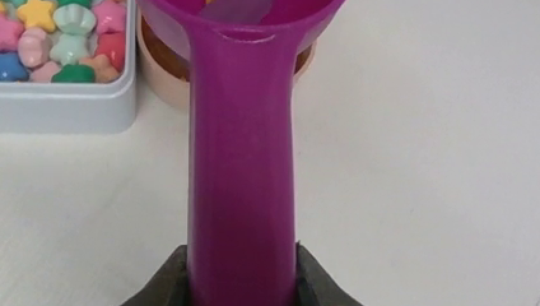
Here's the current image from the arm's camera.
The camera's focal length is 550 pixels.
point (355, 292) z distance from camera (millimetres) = 328
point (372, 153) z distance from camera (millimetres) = 358
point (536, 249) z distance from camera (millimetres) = 361
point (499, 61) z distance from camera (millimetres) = 400
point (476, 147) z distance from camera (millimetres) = 375
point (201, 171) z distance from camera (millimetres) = 125
